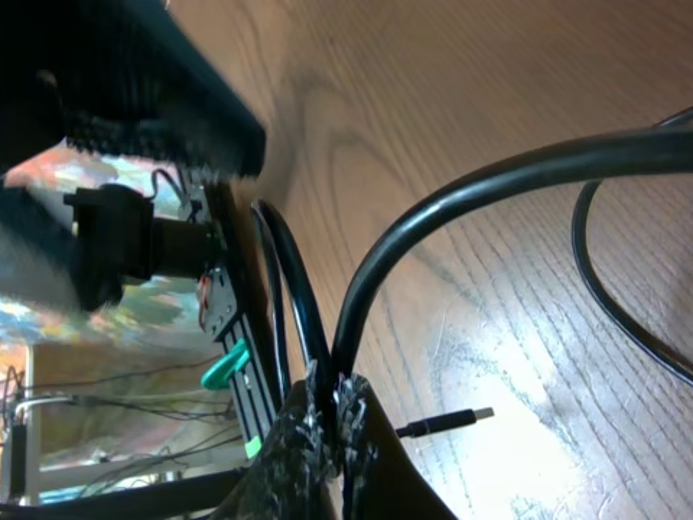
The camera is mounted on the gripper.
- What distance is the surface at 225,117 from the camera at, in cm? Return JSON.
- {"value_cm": 9.6}
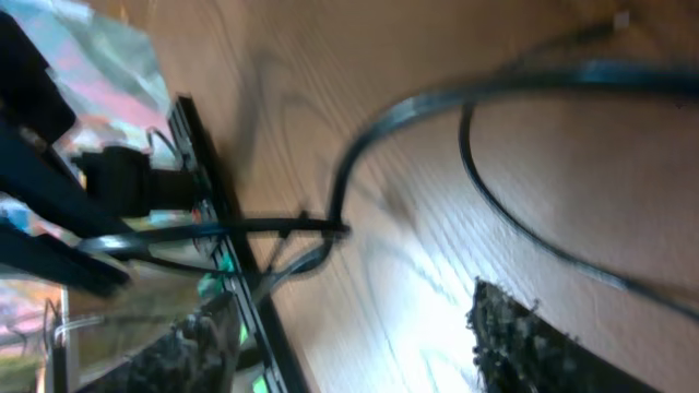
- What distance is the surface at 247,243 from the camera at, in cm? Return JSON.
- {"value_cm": 45.5}
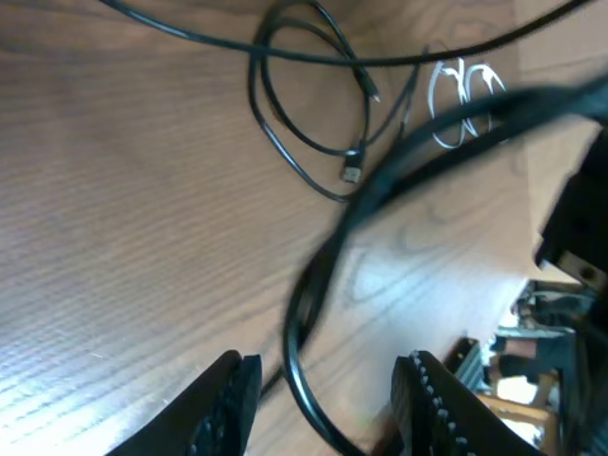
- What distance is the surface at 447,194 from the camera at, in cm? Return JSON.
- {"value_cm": 51.0}
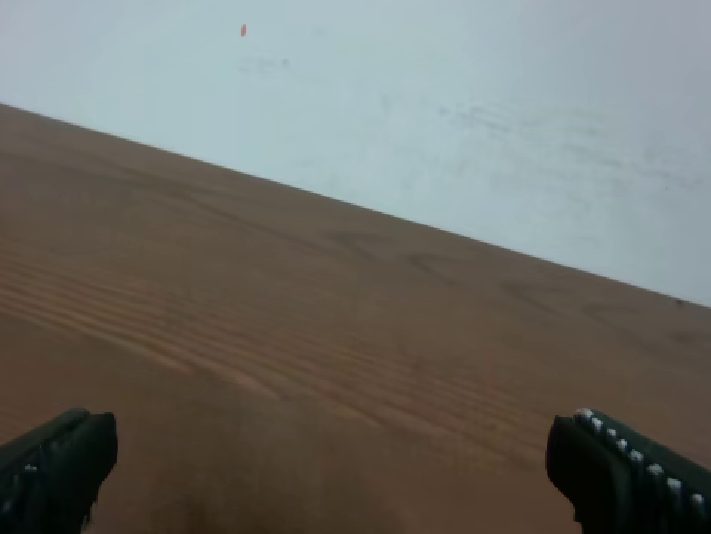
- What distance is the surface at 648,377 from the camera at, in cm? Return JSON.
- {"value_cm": 45.5}
